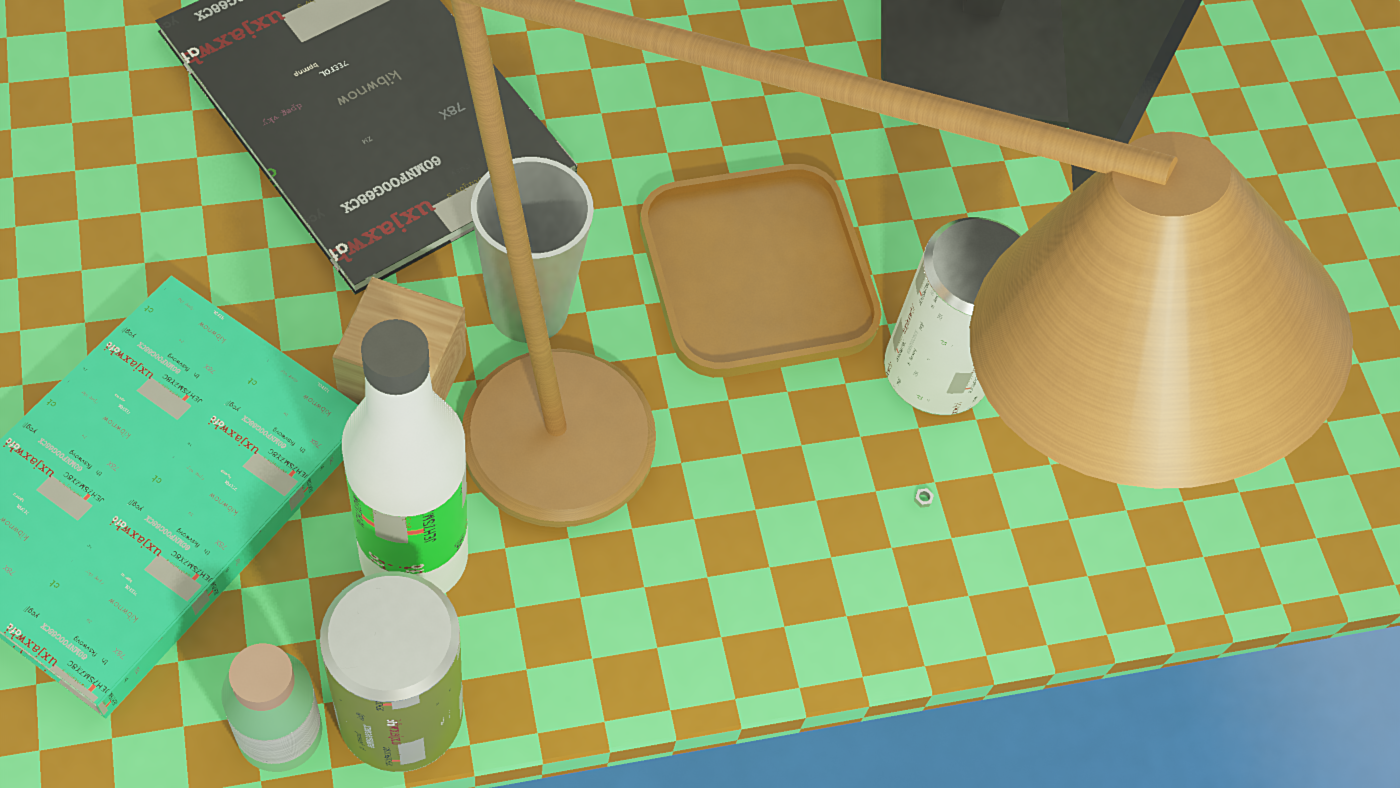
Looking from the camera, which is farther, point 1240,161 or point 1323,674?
point 1323,674

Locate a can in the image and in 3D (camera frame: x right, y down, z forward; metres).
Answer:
(394, 670), at (-0.144, 0.130, 0.851)

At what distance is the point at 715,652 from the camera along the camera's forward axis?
1.001 metres

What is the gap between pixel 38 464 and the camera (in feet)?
3.246

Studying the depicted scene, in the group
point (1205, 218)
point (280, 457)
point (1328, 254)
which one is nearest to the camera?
point (1205, 218)

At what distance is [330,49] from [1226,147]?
1.949ft

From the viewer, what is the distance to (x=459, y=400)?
1059 mm

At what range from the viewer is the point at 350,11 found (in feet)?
3.850

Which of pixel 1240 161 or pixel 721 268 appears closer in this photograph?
pixel 721 268

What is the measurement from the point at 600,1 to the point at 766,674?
0.482 meters

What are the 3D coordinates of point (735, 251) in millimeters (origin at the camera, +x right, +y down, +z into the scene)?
(22, -89, 1125)

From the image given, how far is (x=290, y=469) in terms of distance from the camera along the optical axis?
100.3cm

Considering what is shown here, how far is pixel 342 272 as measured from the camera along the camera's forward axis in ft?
3.576

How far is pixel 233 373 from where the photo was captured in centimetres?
102.8

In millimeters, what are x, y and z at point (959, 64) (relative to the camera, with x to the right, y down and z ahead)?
(173, -220, 1206)

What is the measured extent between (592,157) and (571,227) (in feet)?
0.405

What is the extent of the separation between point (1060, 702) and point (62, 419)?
100.6cm

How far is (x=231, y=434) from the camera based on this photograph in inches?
39.76
